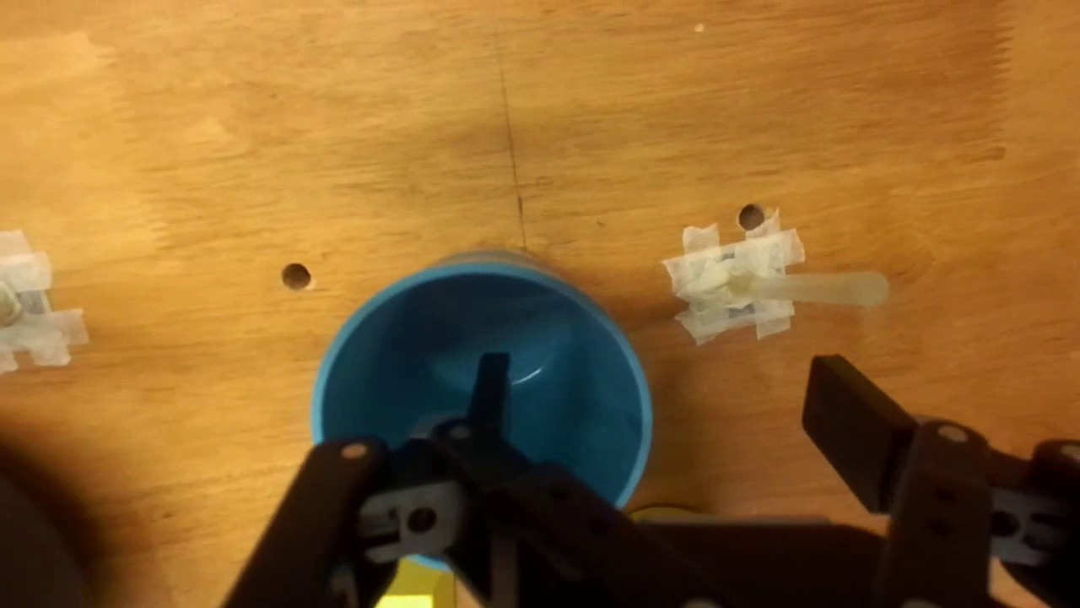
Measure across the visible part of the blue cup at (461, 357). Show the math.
Actual span ≈ 7.0 cm
Opposite edges: (339, 332), (650, 397)
Span in the image = sqrt((650 - 339)^2 + (397 - 332)^2) = 318 px
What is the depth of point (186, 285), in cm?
21.3
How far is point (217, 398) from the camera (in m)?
0.224
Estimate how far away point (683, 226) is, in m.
0.216
